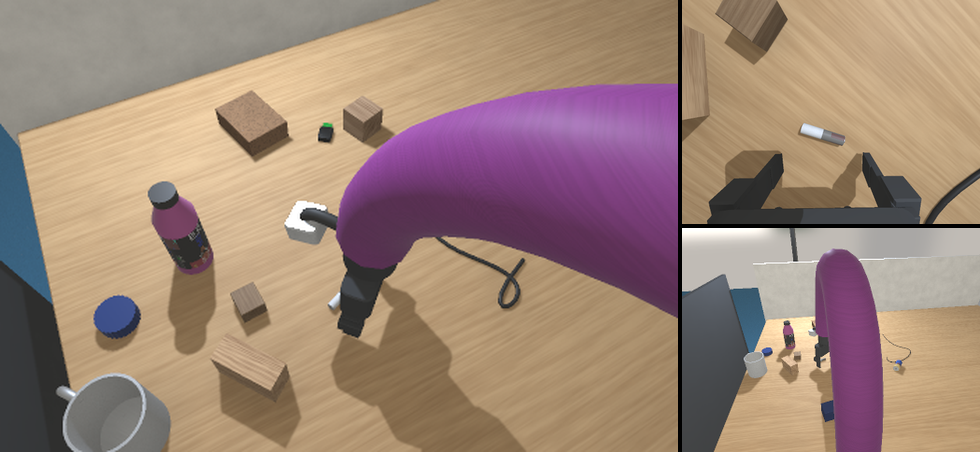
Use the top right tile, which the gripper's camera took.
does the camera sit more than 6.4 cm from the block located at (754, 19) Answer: yes
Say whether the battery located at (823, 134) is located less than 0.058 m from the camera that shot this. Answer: no
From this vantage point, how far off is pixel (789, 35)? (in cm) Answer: Close to 10.9 cm.
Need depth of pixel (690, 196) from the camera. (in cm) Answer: About 13.5 cm.
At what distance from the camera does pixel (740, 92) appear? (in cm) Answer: Pixel (740, 92) sits about 11.7 cm away.
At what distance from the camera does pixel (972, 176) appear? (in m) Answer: The camera is 0.128 m from pixel (972, 176).
